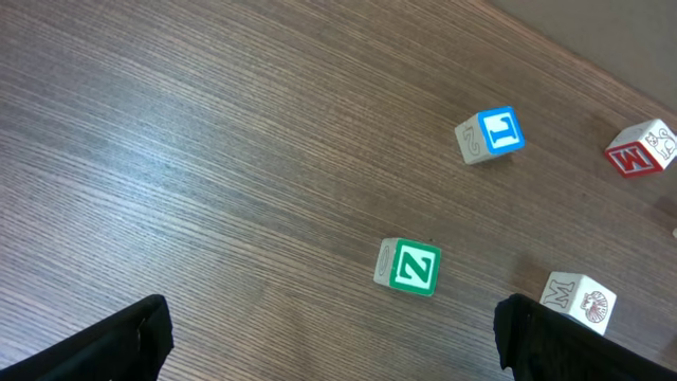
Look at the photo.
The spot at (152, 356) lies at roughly 0.09 metres from the camera.
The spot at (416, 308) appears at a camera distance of 0.24 metres.
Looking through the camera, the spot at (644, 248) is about 0.28 metres away.
